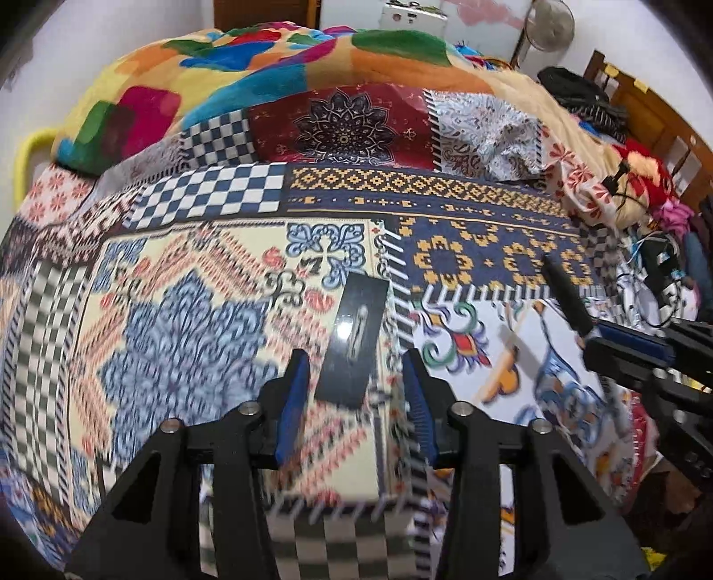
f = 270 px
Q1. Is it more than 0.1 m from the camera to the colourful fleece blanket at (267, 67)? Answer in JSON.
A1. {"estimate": true}

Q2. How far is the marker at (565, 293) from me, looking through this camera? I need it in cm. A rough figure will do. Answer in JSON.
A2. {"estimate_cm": 11}

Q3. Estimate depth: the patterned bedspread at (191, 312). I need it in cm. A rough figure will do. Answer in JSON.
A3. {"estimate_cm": 14}

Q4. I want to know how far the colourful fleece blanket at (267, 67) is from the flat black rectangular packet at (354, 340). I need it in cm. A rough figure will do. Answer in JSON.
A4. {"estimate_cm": 32}

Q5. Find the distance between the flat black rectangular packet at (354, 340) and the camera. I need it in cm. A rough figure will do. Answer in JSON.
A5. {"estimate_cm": 14}

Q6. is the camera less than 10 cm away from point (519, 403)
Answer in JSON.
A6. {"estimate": false}

